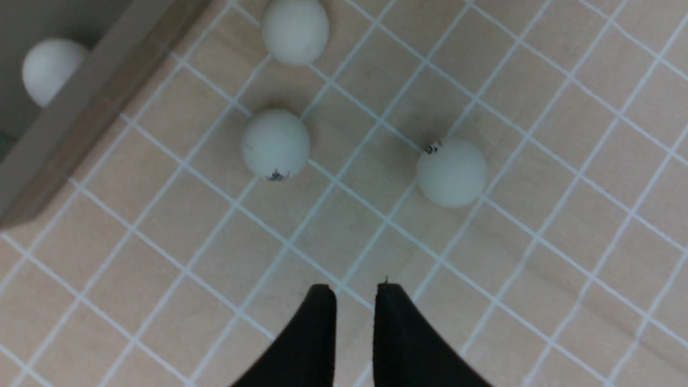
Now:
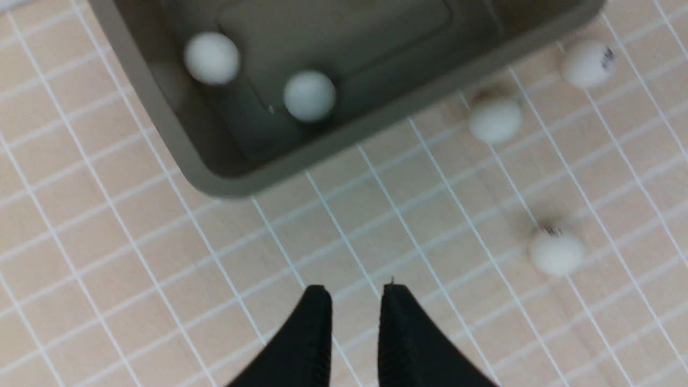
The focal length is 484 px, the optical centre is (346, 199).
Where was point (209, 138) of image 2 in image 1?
out of view
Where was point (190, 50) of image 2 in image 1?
out of view
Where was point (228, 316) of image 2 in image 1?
out of view
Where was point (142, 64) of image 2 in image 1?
out of view
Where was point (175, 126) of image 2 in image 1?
out of view
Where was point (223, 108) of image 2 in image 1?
out of view
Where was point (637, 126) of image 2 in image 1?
out of view
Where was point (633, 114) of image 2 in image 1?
out of view
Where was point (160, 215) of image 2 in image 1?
out of view
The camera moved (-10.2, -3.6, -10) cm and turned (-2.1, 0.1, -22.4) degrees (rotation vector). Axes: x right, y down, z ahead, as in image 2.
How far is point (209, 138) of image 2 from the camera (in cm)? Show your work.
In image 1: out of view, so can't triangulate
Estimated depth ≈ 32.6 cm
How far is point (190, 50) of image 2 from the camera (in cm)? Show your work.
In image 1: out of view, so can't triangulate
Estimated depth ≈ 35.7 cm
